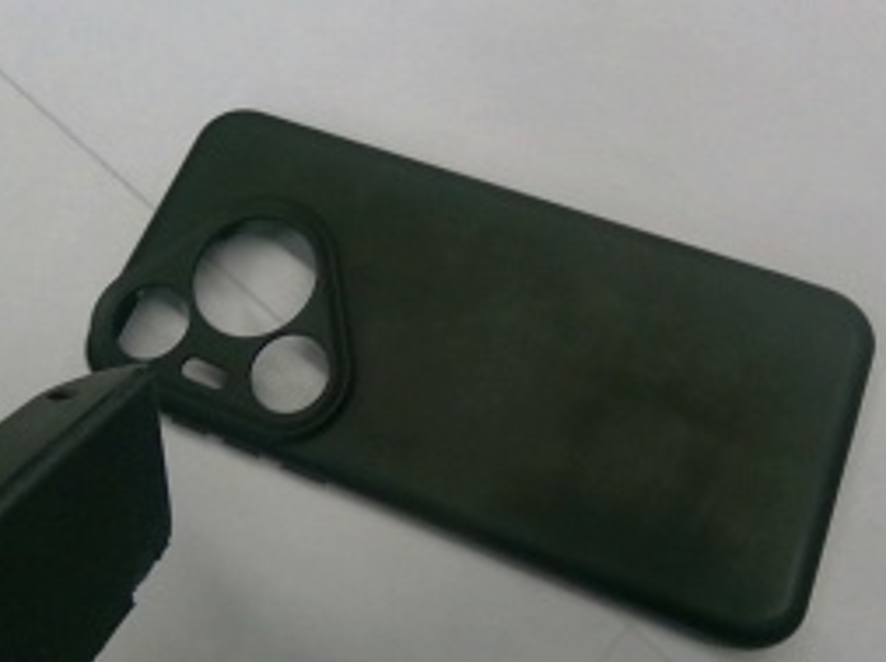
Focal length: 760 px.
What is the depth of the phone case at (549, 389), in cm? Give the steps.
Physical span ≈ 16.3 cm
Endpoints: (137, 252), (835, 485)
Span in pixels = √((835 − 137)² + (485 − 252)²) = 736 px
Depth = focal length × physical span / span in pixels = 760 × 16.3 / 736 = 16.8 cm
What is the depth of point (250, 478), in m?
0.17
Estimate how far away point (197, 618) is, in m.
0.16
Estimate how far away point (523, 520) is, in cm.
15.5
